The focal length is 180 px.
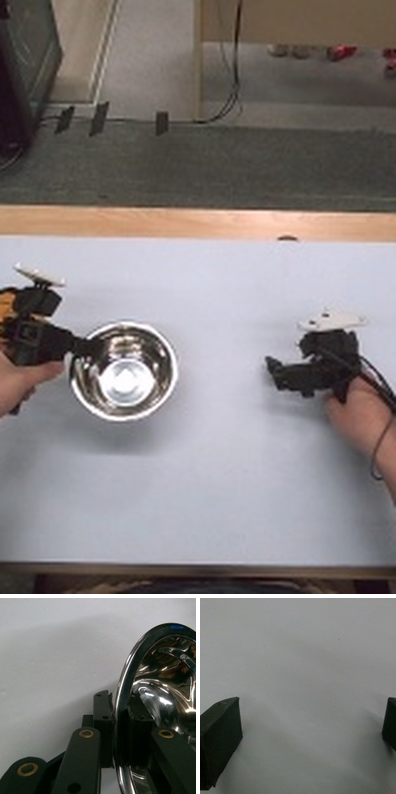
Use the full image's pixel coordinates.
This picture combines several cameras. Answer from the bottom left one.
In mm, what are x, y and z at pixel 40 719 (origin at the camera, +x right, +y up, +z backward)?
(-44, -18, -136)

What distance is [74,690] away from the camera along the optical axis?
153 millimetres

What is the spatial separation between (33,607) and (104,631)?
69 millimetres

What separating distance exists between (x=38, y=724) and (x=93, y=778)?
9.4cm

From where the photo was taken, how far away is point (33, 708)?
135 millimetres

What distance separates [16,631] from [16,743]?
0.276 ft

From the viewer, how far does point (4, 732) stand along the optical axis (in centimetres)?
12.3

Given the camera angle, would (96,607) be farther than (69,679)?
Yes

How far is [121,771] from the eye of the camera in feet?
0.272

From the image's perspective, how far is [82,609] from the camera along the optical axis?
0.170 metres

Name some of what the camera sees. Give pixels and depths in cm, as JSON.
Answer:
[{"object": "bowl", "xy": [175, 704], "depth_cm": 17.6}]

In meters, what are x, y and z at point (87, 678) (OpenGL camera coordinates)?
(-0.009, 0.016, -0.161)

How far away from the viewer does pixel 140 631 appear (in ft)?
0.671

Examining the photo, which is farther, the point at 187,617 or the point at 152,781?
the point at 187,617

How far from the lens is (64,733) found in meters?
0.143

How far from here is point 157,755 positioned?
0.067 metres

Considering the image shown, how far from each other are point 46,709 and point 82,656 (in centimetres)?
5.8

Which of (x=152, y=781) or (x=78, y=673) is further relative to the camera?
(x=78, y=673)
